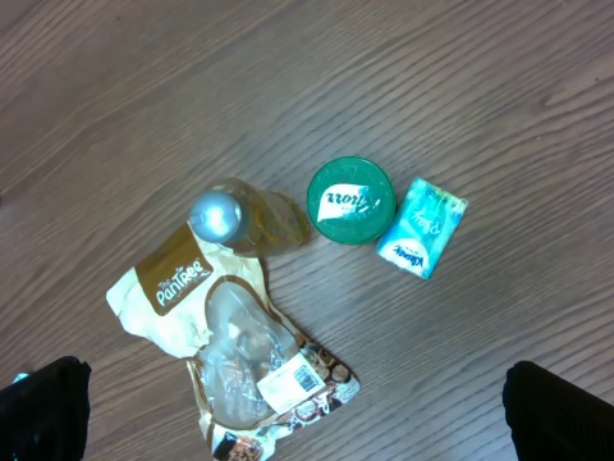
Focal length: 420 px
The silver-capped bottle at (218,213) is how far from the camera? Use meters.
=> 0.237
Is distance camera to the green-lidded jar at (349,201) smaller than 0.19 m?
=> no
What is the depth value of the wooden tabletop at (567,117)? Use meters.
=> 0.355
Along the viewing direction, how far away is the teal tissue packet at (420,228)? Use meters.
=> 0.350
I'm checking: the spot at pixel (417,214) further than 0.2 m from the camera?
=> yes
